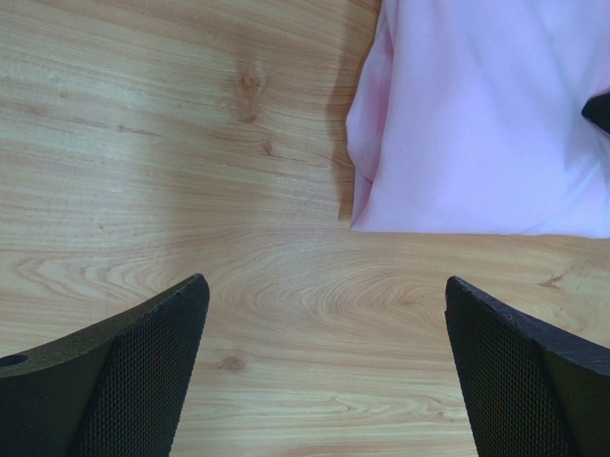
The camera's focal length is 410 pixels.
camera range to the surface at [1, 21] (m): 0.192
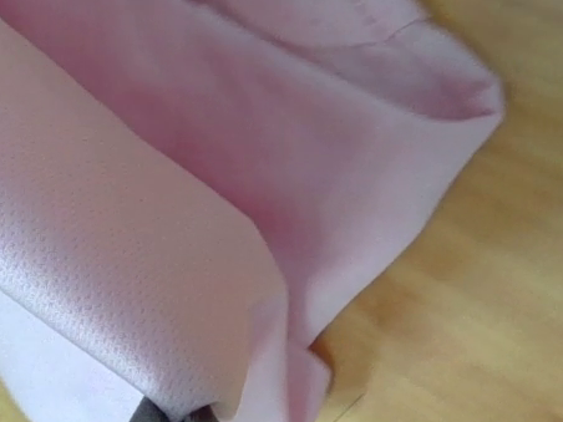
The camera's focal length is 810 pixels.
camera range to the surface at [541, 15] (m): 0.193
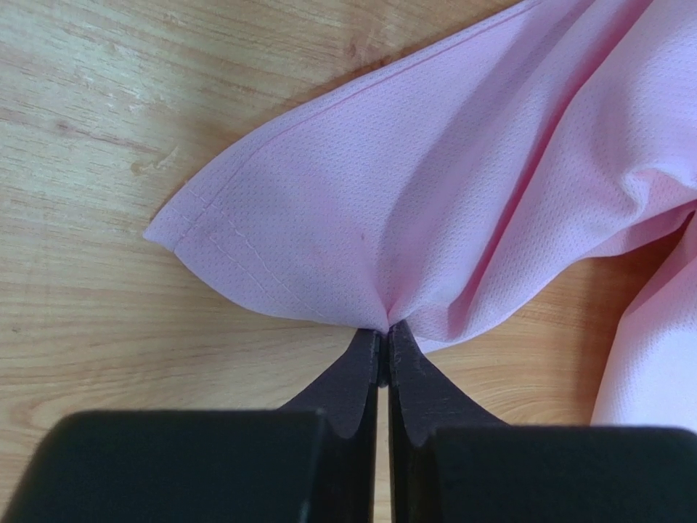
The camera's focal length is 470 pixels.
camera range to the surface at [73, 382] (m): 0.136
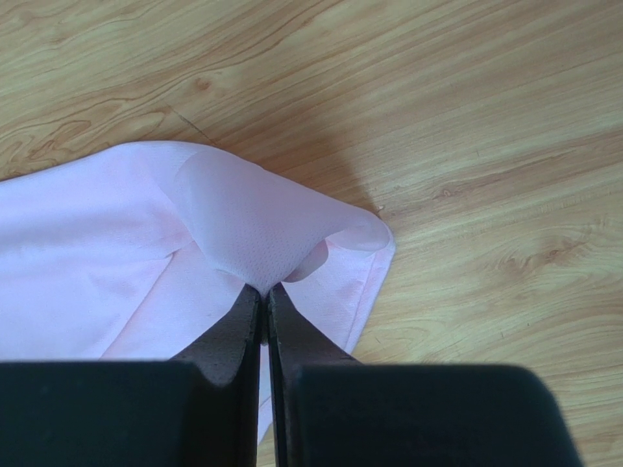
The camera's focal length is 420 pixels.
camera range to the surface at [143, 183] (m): 0.257
